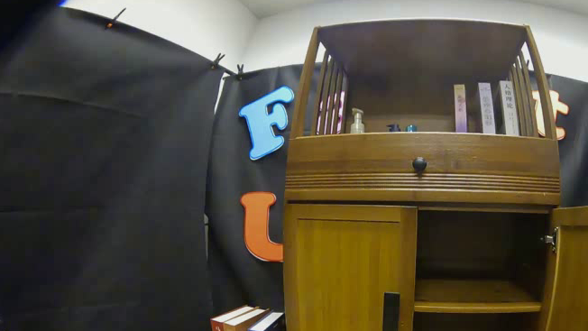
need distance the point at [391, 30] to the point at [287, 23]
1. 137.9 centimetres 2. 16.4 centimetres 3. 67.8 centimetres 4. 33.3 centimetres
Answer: 1
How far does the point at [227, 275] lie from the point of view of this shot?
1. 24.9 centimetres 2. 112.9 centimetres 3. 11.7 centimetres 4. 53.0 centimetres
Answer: 2
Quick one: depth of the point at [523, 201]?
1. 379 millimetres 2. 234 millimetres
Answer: 1
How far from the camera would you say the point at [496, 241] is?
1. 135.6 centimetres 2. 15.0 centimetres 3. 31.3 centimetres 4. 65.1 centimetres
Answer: 4
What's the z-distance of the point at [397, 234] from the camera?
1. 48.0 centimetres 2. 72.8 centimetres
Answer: 1
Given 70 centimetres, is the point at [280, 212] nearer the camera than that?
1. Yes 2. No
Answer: 2
